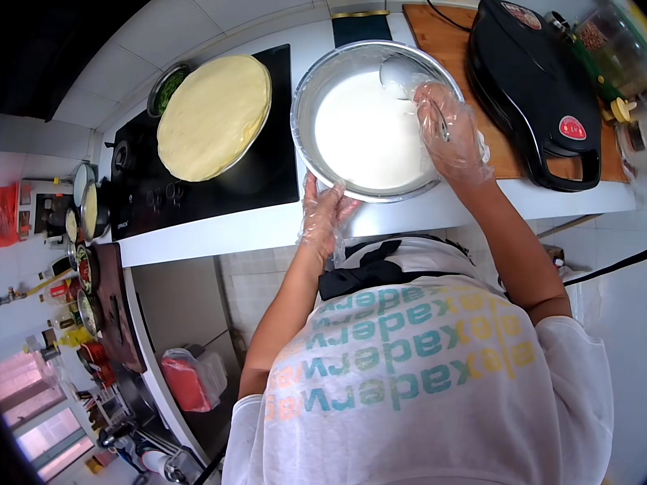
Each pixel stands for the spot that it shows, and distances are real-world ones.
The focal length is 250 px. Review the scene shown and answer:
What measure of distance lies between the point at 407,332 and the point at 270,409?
13.5 cm

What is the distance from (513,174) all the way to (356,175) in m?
0.33

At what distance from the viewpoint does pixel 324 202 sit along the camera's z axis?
1.189 feet

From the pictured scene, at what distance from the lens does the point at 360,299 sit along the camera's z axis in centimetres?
25.6

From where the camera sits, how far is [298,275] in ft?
1.12

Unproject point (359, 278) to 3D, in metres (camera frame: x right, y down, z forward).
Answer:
(0.040, 0.041, 0.280)

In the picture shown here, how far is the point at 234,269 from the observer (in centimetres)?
145.2

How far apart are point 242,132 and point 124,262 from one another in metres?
0.71

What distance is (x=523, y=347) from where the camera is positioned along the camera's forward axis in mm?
130

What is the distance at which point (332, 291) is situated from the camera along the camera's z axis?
11.59 inches

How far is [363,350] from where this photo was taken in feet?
0.60

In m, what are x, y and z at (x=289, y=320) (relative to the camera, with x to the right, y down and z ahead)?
(-0.046, 0.105, 0.320)

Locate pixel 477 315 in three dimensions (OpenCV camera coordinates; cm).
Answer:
(11.8, 5.7, 15.9)

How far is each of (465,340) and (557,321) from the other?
0.13 m

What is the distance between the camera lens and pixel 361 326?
0.20 m

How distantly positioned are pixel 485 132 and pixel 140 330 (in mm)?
1196

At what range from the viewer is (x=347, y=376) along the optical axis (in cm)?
16.9
